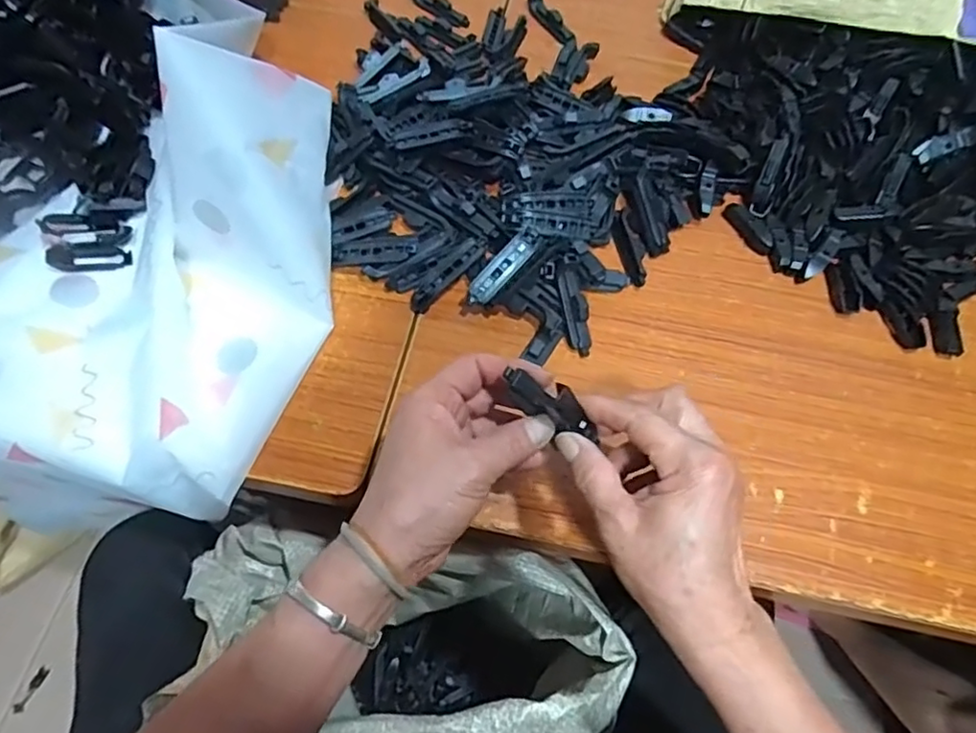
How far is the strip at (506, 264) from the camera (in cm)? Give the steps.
Endpoints: (533, 236), (469, 304)
Actual size ≈ 7.1 cm
Apparent size = √((533 - 469)² + (304 - 236)²) = 93 px
Focal length ≈ 620 px
Distance from the camera = focal length · actual size / apparent size = 620 · 7.1 / 93 = 47.3 cm
